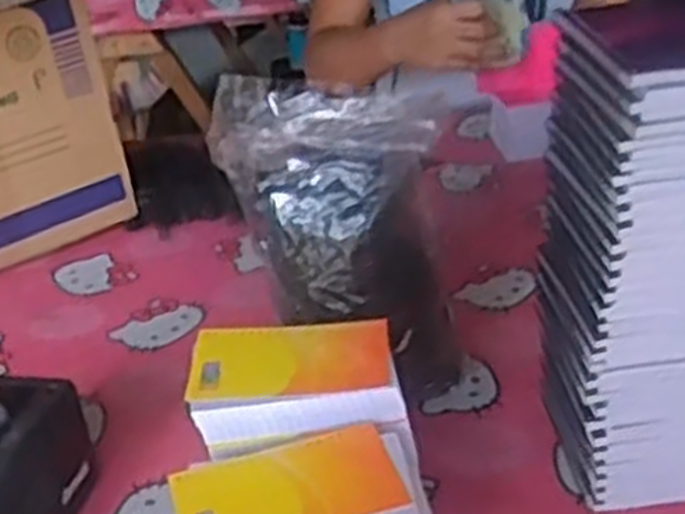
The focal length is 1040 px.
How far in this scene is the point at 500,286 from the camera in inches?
38.93

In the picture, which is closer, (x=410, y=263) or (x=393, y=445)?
(x=393, y=445)

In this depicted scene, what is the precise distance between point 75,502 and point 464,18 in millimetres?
670

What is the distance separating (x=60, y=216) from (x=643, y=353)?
2.197 feet

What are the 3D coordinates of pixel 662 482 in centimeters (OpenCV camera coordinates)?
(22.1, 15.6, 70.8)

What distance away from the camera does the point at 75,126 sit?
1.08 m

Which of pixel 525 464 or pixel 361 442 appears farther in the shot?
pixel 525 464

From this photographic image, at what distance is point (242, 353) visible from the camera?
0.72m

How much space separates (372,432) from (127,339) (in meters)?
0.38

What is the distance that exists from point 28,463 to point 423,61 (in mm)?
724

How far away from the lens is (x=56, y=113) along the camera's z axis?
3.492 feet

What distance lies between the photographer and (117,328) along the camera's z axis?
38.65 inches

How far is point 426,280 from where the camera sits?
0.81 m

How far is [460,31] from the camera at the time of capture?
1148 millimetres

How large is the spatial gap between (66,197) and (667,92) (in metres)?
0.71

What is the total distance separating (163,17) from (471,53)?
4.187 feet

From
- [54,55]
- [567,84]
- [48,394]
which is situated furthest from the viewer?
[54,55]

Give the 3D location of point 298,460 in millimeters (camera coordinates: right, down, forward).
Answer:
(-27, 125, 638)

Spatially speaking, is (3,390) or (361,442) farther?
(3,390)

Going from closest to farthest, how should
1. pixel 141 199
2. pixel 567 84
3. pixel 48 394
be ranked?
pixel 567 84 → pixel 48 394 → pixel 141 199

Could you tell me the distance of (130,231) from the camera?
1.15 meters

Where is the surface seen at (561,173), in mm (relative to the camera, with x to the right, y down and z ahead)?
(145, -55, 687)

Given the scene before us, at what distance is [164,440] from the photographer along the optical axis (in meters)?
0.82
